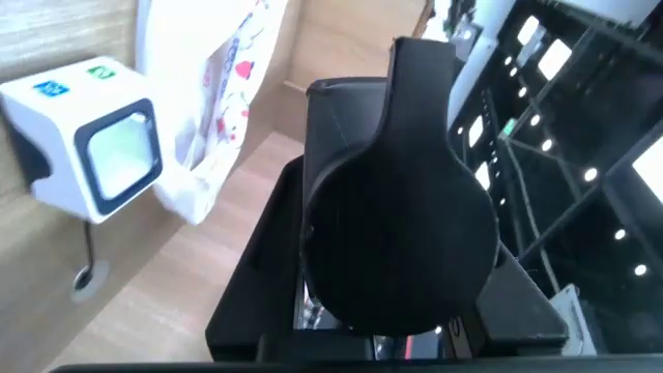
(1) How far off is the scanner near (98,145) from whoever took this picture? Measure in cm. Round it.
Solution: 28 cm
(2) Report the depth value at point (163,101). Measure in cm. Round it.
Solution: 36 cm
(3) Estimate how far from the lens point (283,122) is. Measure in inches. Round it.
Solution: 35 in
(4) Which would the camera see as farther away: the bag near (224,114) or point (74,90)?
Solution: the bag near (224,114)
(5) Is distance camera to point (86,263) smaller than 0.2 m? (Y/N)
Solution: N
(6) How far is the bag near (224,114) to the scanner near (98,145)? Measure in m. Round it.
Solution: 0.26 m
